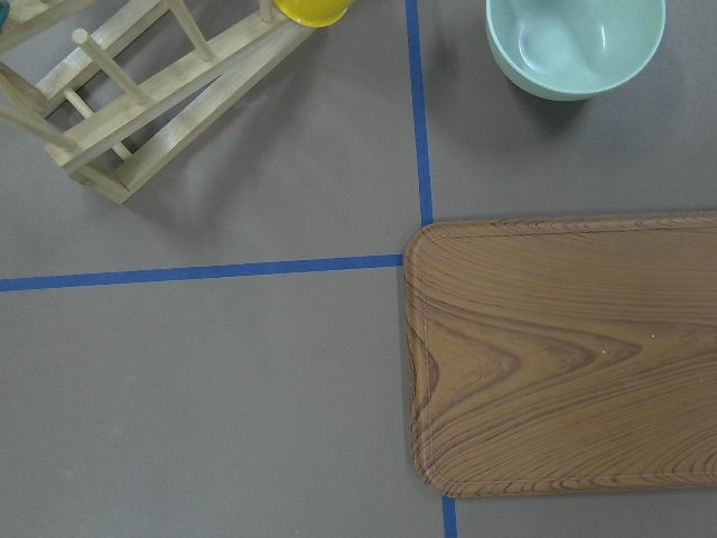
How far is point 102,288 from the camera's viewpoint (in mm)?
433

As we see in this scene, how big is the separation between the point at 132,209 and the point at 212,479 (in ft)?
0.76

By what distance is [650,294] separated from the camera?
16.33 inches

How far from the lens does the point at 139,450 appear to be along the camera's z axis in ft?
1.38

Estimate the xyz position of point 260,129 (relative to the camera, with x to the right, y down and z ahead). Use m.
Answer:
(-0.084, -0.121, 0.443)

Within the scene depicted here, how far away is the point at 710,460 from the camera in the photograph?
1.325 feet

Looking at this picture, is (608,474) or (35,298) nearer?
(608,474)

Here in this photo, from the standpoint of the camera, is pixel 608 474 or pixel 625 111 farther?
pixel 625 111

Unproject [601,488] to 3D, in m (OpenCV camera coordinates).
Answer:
(0.187, 0.167, 0.403)

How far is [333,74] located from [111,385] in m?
0.32

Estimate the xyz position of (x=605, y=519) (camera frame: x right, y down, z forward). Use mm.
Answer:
(194, 195, 409)

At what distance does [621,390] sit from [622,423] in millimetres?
25

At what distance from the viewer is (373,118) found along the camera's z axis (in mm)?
443

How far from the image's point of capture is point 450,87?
1.458ft

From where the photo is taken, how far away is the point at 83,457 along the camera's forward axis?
419mm

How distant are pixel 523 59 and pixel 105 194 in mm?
358

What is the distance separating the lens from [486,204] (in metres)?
0.43

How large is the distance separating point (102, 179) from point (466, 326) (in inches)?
11.75

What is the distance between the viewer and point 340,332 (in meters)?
0.43

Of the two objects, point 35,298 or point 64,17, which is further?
point 35,298

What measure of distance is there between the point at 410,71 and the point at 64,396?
1.296ft
